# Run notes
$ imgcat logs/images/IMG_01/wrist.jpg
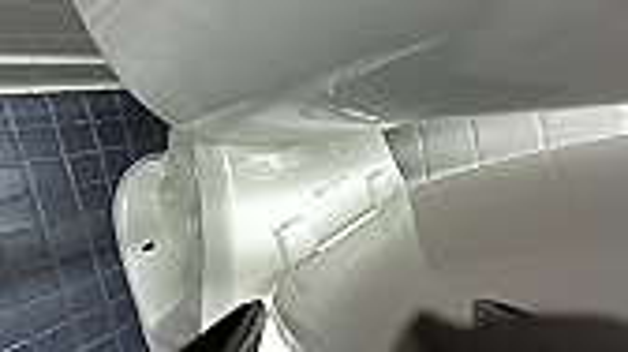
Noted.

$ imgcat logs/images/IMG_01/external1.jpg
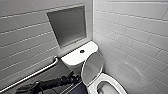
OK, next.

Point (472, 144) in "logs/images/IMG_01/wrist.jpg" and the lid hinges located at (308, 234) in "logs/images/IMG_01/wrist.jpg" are 0.324 m apart.
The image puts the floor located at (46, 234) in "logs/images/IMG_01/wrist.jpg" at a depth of 0.539 m.
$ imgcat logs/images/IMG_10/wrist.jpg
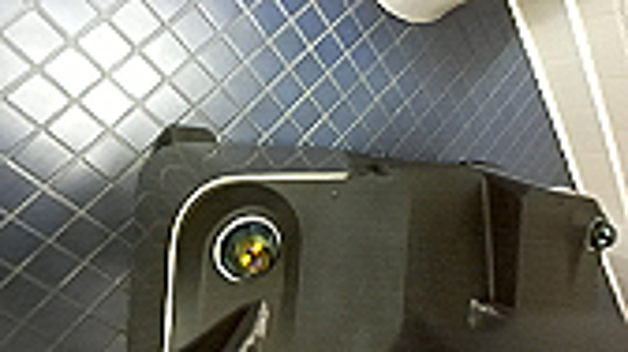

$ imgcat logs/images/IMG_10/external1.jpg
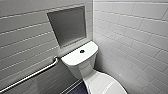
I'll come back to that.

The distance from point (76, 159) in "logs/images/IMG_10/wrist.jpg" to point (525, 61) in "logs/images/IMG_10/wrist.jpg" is 0.939 m.
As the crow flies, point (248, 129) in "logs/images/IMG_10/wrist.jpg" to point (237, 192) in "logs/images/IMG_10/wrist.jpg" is 0.288 m.
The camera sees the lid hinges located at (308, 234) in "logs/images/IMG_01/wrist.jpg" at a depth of 0.315 m.
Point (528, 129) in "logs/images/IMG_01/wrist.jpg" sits 0.457 m from the camera.
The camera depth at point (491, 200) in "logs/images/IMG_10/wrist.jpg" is 0.465 m.
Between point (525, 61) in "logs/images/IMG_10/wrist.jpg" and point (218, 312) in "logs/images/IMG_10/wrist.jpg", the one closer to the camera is point (218, 312) in "logs/images/IMG_10/wrist.jpg".
